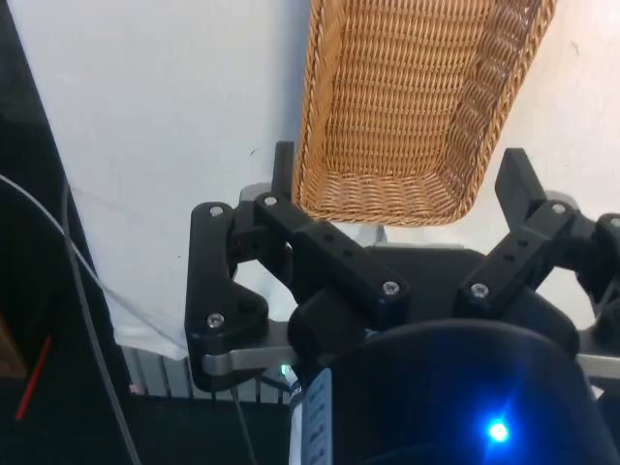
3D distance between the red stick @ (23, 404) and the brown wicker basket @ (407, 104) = 131.8 centimeters
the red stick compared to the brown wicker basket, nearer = the brown wicker basket
